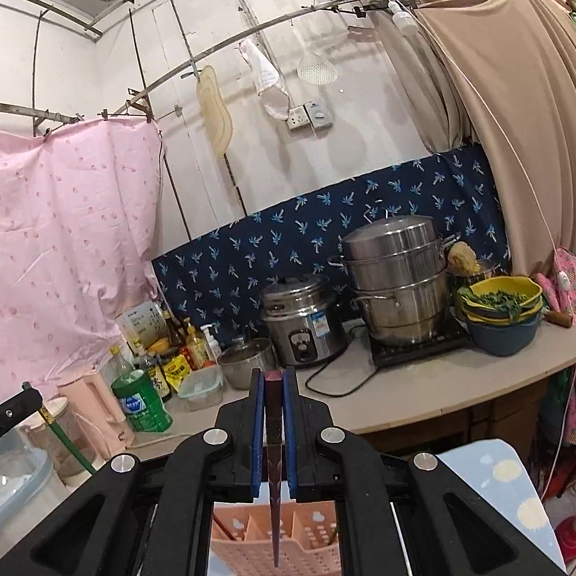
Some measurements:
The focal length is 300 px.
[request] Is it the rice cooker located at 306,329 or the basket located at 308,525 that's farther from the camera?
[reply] The rice cooker.
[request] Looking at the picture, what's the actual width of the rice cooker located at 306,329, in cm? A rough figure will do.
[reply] 22 centimeters.
